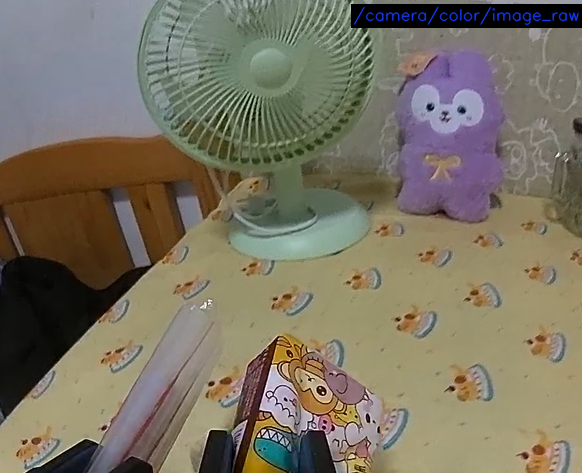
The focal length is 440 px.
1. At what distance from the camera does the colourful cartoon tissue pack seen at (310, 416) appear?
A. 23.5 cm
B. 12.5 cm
B
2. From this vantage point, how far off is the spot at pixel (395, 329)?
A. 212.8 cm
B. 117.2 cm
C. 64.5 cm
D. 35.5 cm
D
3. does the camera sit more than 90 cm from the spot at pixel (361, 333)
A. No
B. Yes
A
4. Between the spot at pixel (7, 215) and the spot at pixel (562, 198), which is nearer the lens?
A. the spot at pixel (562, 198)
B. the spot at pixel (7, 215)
A
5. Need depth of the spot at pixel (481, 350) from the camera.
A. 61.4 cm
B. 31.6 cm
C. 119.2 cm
B
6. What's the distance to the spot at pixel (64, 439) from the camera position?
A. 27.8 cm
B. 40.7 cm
A
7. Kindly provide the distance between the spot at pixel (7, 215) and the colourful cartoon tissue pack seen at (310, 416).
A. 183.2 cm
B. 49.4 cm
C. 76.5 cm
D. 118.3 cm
D
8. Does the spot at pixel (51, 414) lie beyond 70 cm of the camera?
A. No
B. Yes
A
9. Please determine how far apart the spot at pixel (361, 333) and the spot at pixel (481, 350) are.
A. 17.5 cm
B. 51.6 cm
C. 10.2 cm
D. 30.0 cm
C
